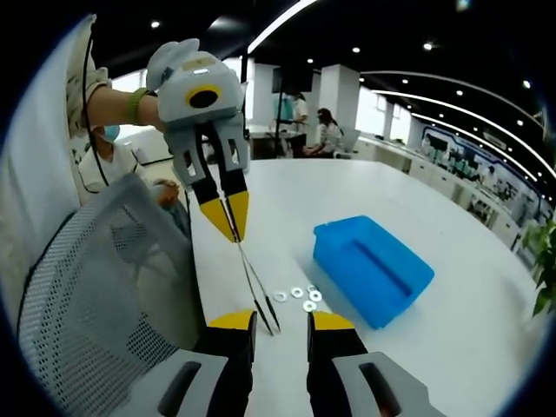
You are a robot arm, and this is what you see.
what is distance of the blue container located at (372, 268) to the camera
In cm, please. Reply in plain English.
Relative to the camera, the blue container located at (372, 268) sits at a depth of 26.3 cm.
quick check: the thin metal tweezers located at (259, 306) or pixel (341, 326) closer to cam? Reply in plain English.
Weighing the thin metal tweezers located at (259, 306) against pixel (341, 326) for camera distance, the nearer is pixel (341, 326).
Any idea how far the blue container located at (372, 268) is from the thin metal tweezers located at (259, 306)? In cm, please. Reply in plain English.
Measured in 3D, the distance from the blue container located at (372, 268) to the thin metal tweezers located at (259, 306) is 18.5 cm.
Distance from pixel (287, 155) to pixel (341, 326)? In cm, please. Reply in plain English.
Between pixel (341, 326) and pixel (287, 155), the distance is 248.2 cm.
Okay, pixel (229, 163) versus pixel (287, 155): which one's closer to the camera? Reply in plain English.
Looking at pixel (229, 163) and pixel (287, 155), the camera sits closer to pixel (229, 163).
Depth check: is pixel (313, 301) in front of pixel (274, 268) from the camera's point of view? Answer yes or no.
Yes.
